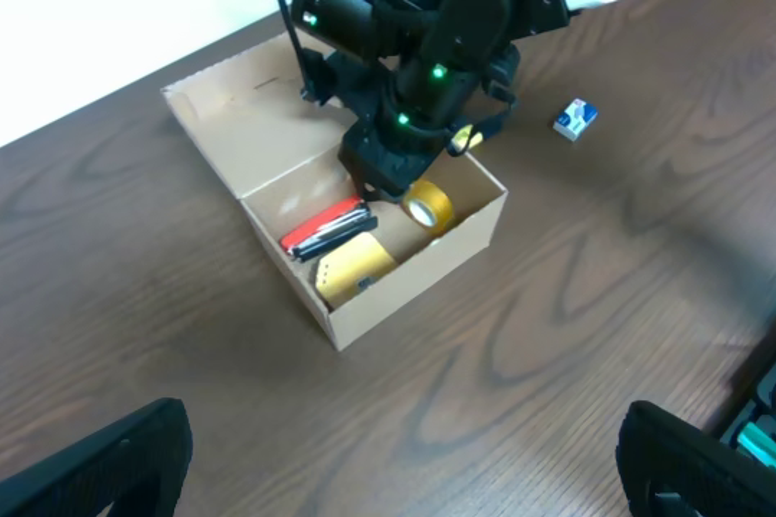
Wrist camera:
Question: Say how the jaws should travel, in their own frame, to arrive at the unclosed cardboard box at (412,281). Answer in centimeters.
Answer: right: 1.0cm, down: 13.2cm, forward: 30.2cm

